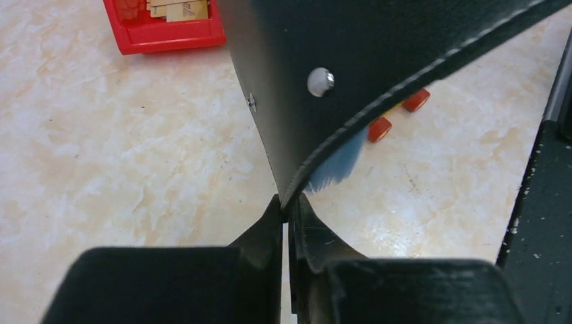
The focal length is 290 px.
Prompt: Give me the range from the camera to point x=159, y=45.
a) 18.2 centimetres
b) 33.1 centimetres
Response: b)

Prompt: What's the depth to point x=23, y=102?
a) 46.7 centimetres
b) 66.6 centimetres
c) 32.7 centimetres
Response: c)

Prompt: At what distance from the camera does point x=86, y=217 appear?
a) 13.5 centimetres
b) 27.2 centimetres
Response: b)

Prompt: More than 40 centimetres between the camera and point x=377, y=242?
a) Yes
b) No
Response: b)

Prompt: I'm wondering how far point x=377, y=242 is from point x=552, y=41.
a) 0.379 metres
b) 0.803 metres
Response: a)

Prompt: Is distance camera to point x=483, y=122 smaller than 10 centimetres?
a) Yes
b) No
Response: b)

